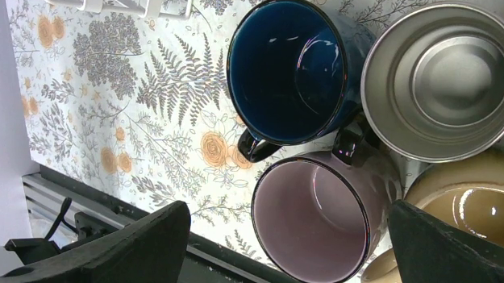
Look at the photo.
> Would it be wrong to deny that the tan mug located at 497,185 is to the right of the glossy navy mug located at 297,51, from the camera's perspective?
Yes.
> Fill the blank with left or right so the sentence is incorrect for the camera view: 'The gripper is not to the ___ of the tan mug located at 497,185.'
Left.
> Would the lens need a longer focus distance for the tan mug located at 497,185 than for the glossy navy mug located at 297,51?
No.
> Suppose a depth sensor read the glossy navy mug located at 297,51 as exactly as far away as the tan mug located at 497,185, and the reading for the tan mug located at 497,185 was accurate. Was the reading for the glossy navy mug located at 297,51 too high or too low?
Too low.
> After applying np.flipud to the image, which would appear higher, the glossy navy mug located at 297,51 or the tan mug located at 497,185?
The tan mug.
